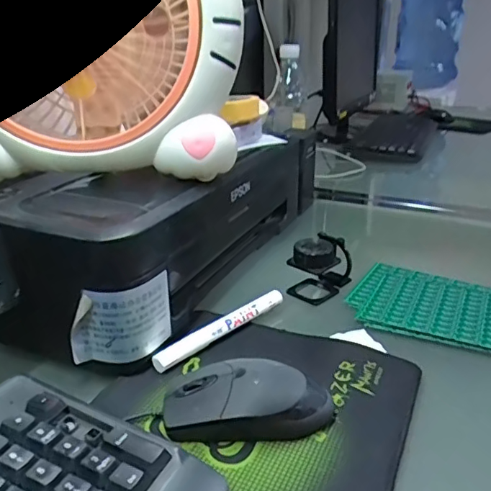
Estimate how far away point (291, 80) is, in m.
0.815
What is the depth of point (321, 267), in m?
0.490
